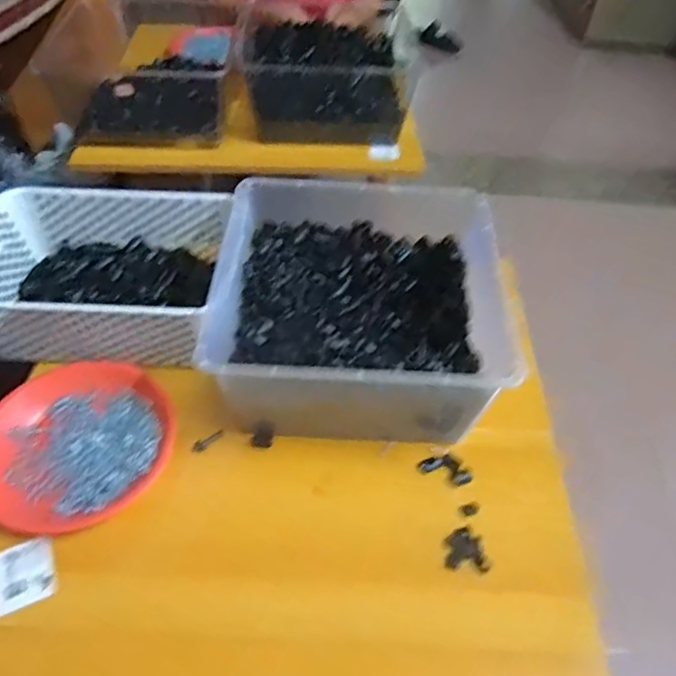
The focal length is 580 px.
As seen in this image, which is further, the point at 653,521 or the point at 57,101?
the point at 57,101

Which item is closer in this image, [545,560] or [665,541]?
[545,560]

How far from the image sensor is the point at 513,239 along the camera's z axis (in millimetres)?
1473

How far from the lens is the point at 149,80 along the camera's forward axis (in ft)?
3.177

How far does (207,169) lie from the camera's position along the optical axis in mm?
1020

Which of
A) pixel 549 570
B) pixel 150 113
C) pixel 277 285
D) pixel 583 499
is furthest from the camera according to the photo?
pixel 583 499

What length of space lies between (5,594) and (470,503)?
0.438m

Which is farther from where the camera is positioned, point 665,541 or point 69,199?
point 665,541

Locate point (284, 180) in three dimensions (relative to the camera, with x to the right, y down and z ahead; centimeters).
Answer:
(-6.6, -19.2, 70.4)

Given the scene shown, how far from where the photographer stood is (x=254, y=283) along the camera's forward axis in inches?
26.41

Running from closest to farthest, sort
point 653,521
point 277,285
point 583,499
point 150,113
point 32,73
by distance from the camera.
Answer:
point 277,285
point 150,113
point 653,521
point 583,499
point 32,73

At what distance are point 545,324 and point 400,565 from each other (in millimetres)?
935

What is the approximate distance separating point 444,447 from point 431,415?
46 mm

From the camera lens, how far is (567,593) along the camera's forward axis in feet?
1.669

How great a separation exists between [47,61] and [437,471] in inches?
58.45

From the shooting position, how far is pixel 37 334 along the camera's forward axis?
0.636 metres

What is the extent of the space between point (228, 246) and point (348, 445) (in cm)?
25.1

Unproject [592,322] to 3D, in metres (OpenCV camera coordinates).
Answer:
(0.568, -0.035, 1.286)

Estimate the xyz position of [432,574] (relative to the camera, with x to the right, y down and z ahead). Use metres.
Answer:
(0.090, 0.225, 0.546)

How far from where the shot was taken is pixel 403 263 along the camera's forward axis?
2.376ft

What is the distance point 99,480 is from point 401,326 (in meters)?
0.372

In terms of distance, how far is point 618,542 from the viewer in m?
1.151

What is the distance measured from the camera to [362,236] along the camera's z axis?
28.72 inches
